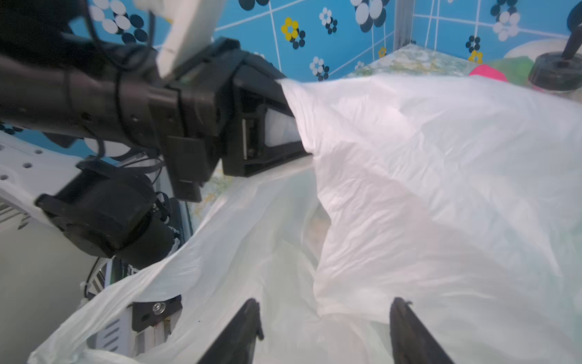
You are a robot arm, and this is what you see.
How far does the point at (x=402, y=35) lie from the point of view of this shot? 70.0 cm
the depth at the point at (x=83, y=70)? 13.4 cm
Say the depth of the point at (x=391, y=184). 11.3 cm
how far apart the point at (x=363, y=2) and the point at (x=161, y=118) 70.7 cm
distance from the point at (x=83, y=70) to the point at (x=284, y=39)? 53.9 cm
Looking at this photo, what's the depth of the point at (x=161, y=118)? 12.0 cm
